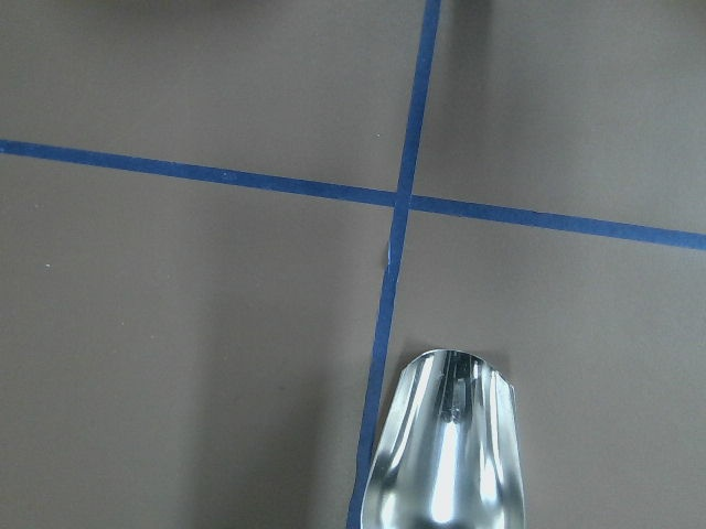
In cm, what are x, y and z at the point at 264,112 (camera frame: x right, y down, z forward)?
(-6.2, -10.2, 34.8)

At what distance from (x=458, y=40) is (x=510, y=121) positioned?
0.064 metres

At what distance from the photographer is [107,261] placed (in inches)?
14.07

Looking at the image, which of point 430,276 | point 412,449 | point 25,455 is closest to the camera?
point 412,449

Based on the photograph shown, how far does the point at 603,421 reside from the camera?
1.093 ft

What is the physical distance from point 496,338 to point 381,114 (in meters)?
0.169

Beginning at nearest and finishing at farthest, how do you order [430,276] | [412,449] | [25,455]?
[412,449], [430,276], [25,455]

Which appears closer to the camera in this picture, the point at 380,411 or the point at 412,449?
the point at 412,449

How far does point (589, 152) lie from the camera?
1.090ft

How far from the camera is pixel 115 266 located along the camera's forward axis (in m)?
0.357

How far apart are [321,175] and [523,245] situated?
0.466 feet

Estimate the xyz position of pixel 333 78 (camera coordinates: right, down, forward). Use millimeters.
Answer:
(-14, -124, 344)

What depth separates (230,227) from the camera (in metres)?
0.351

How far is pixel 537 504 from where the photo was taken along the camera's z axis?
1.109ft

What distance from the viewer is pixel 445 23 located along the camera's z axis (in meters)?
0.338

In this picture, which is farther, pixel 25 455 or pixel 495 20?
pixel 25 455

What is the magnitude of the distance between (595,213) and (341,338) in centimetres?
18.6

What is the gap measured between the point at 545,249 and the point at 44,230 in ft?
1.135

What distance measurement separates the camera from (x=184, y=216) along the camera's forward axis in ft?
1.158

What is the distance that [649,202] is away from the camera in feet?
1.082

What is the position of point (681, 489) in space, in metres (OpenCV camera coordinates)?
(0.213, 0.148, 0.330)

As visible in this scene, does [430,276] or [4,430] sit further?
[4,430]

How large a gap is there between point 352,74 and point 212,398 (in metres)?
0.241
